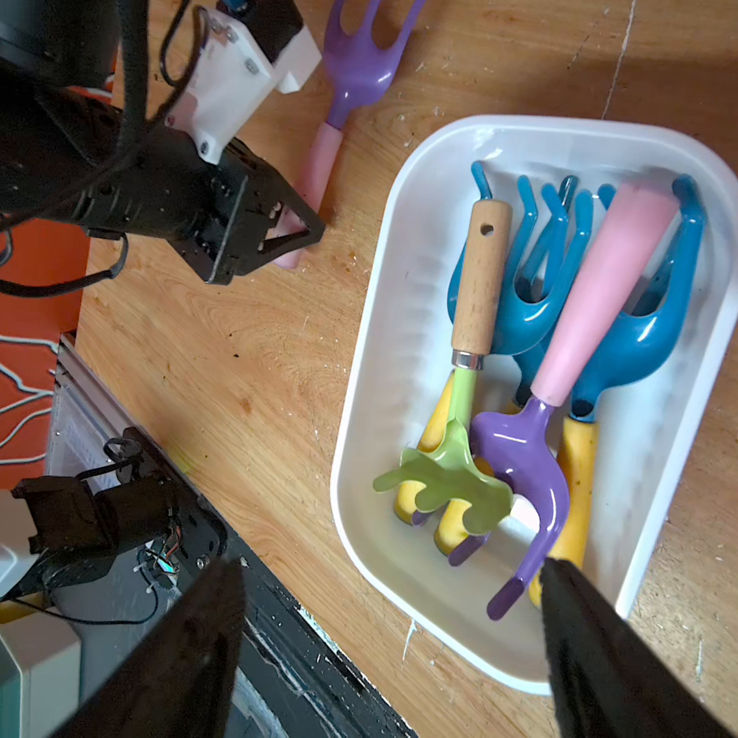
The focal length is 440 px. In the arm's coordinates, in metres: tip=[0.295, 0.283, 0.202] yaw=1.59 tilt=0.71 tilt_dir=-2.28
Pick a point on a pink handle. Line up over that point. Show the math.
Pink handle: pixel (641, 213)
Going straight down, the gripper lands at: (566, 439)
Gap right in the picture ≈ 0.035 m
Gap up in the picture ≈ 0.099 m
Picture right, in the arm's axes = (cos(yaw), sin(yaw)) = (cos(1.59), sin(1.59)) = (-0.019, 1.000)
Picture up, in the arm's axes = (-sin(yaw), cos(yaw)) = (-1.000, -0.019)
Move = gap right · picture right + gap up · picture up = 0.035 · (-0.019, 1.000) + 0.099 · (-1.000, -0.019) = (-0.100, 0.033) m
Target = tip + move = (0.295, 0.283) + (-0.100, 0.033) = (0.195, 0.316) m
Distance to move = √((-0.100)² + 0.033²) = 0.105 m
Lined up to begin with (within 0.02 m)? 0.105 ≥ 0.02, so no
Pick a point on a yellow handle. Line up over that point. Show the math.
Yellow handle: pixel (580, 435)
Going straight down, the gripper lands at: (566, 439)
Gap right in the picture ≈ 0.006 m
Gap up in the picture ≈ 0.003 m
Picture right, in the arm's axes = (cos(yaw), sin(yaw)) = (cos(1.59), sin(1.59)) = (-0.019, 1.000)
Picture up, in the arm's axes = (-sin(yaw), cos(yaw)) = (-1.000, -0.019)
Move = gap right · picture right + gap up · picture up = 0.006 · (-0.019, 1.000) + 0.003 · (-1.000, -0.019) = (-0.003, 0.006) m
Target = tip + move = (0.295, 0.283) + (-0.003, 0.006) = (0.292, 0.289) m
Distance to move = √((-0.003)² + 0.006²) = 0.007 m
Lined up to begin with (within 0.02 m)? 0.007 < 0.02, so yes
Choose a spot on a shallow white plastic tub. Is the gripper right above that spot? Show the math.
Shallow white plastic tub: pixel (545, 148)
Going straight down, the gripper lands at: (566, 439)
Gap right in the picture ≈ -0.005 m
Gap up in the picture ≈ 0.133 m
Picture right, in the arm's axes = (cos(yaw), sin(yaw)) = (cos(1.59), sin(1.59)) = (-0.019, 1.000)
Picture up, in the arm's axes = (-sin(yaw), cos(yaw)) = (-1.000, -0.019)
Move = gap right · picture right + gap up · picture up = -0.005 · (-0.019, 1.000) + 0.133 · (-1.000, -0.019) = (-0.133, -0.008) m
Target = tip + move = (0.295, 0.283) + (-0.133, -0.008) = (0.162, 0.275) m
Distance to move = √((-0.133)² + (-0.008)²) = 0.133 m
Lined up (within 0.02 m)? 0.133 ≥ 0.02, so no
